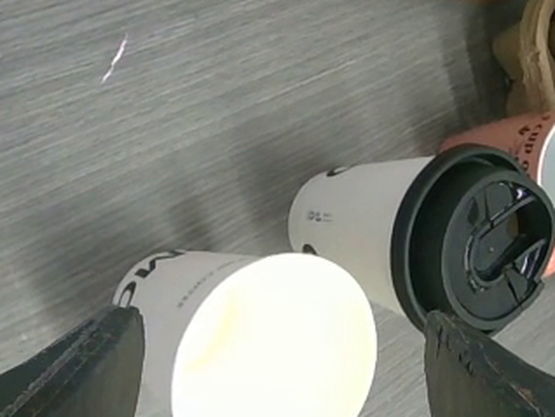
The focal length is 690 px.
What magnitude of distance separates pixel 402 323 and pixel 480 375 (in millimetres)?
338

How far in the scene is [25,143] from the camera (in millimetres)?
306

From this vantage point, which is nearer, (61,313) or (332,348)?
(332,348)

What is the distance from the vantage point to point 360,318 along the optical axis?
271mm

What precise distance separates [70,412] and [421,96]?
36.0cm

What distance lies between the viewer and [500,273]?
296 mm

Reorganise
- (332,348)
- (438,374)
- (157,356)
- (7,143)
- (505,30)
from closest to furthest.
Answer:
(438,374) → (157,356) → (332,348) → (7,143) → (505,30)

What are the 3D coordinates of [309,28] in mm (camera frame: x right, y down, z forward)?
(18, -98, 379)

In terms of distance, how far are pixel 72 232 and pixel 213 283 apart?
0.347 ft

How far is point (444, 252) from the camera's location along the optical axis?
10.82 inches

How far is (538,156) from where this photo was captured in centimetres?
35.6

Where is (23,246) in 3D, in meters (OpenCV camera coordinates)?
(-0.113, 0.017, 0.309)

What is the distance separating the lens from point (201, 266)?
273 millimetres

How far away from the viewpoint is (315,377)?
0.265 m

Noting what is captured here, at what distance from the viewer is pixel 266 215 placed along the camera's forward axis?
373 mm

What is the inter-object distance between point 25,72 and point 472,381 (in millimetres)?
258

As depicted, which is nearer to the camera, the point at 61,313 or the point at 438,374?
the point at 438,374

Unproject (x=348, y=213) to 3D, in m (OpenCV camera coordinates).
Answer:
(0.033, 0.003, 0.324)

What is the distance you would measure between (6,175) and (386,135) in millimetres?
216

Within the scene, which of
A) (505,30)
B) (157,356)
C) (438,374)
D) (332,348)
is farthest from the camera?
(505,30)

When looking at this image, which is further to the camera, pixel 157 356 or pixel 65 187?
pixel 65 187

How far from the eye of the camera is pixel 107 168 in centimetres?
32.6
